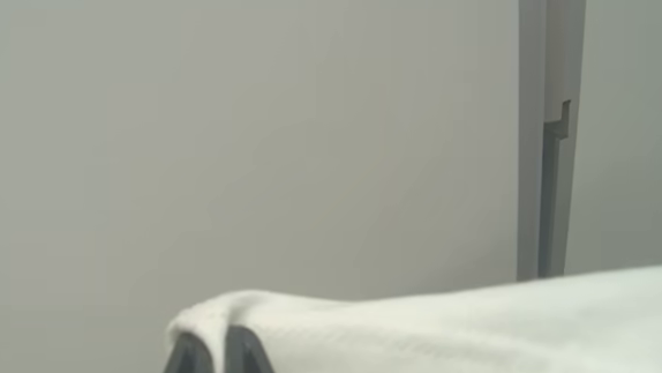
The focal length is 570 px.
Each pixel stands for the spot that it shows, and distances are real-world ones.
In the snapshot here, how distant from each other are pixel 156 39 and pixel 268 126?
7.6cm

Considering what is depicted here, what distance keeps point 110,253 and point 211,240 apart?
59 mm

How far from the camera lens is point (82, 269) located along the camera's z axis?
0.291 m

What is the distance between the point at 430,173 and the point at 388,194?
42 millimetres

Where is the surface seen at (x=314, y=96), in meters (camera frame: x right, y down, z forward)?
(-0.011, -0.050, 0.341)

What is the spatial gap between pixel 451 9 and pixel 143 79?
0.211 m

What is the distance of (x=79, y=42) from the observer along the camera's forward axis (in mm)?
269

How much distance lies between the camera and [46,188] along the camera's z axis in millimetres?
272

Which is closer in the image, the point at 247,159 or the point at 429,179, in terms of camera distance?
the point at 247,159

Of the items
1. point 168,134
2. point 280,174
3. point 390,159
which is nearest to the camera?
point 168,134

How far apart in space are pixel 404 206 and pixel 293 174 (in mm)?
96

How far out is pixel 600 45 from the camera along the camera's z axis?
0.493 meters

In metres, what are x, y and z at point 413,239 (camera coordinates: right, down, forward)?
(0.057, 0.038, 0.416)

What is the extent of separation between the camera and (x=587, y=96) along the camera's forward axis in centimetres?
50.5

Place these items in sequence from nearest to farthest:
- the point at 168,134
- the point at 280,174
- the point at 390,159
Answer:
the point at 168,134, the point at 280,174, the point at 390,159

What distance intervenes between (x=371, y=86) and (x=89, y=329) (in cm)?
22.1

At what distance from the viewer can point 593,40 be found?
488mm

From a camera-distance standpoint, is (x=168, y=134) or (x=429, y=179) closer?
(x=168, y=134)

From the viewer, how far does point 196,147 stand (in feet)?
1.008

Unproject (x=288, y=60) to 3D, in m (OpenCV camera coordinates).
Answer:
(-0.024, -0.067, 0.327)

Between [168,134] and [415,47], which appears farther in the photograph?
[415,47]

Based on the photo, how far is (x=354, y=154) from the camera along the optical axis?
1.206 ft

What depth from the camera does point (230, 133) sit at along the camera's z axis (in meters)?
0.315
